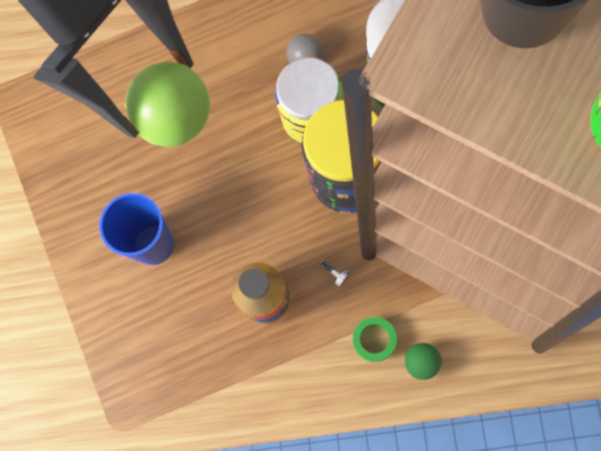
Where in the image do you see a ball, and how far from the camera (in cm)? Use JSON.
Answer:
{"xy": [423, 361], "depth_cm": 106.5}

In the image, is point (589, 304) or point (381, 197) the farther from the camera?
point (381, 197)

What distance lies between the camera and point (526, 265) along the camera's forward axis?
0.84 m

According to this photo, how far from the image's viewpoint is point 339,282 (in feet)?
3.65

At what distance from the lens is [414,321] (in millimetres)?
1115

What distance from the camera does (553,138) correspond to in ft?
1.95

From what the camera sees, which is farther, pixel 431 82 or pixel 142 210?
pixel 142 210

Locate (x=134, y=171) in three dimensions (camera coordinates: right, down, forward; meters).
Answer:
(-0.193, -0.063, 1.177)

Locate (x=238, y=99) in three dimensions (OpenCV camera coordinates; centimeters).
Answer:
(-7.3, -14.8, 118.6)

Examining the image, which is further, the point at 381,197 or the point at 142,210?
the point at 142,210

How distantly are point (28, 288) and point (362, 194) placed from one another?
1.614ft

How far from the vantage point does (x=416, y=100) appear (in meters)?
0.61

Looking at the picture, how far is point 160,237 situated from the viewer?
1.05 metres

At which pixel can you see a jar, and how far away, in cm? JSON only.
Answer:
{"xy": [305, 92], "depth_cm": 107.3}

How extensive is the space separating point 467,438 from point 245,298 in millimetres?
1049

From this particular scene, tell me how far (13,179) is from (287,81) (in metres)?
0.36

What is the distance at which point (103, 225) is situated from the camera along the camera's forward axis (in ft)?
3.47

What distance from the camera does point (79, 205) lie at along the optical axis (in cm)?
117.3

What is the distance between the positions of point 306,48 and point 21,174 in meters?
0.36
